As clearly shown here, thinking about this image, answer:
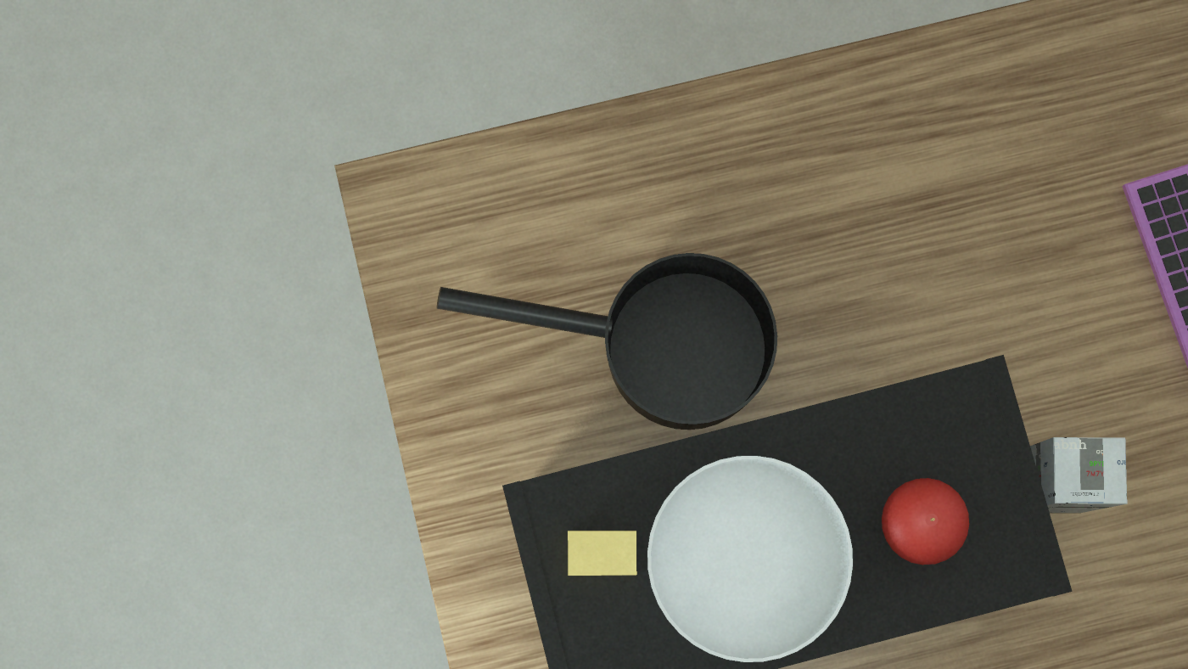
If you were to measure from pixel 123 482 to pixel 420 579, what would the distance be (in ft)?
1.369

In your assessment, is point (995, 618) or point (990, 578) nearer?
point (990, 578)

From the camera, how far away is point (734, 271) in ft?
6.606

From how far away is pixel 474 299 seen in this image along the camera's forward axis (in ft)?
6.480

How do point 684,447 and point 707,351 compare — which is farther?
point 707,351

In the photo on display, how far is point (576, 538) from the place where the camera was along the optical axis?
1.797m

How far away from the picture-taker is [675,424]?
79.44 inches

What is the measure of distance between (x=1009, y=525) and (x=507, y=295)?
58.0 cm

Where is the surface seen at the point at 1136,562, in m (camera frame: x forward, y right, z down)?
(2.055, 0.551, 0.231)

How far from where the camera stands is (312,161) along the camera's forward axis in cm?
275.3

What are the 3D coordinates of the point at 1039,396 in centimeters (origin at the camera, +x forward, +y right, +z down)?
(207.8, 45.8, 6.4)

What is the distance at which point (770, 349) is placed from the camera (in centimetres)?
202.8

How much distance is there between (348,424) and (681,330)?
29.86 inches

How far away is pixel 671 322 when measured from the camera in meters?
2.087

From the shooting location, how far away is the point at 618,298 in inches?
78.70

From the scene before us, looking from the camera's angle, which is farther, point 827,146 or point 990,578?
point 827,146

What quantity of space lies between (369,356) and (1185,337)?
43.84 inches
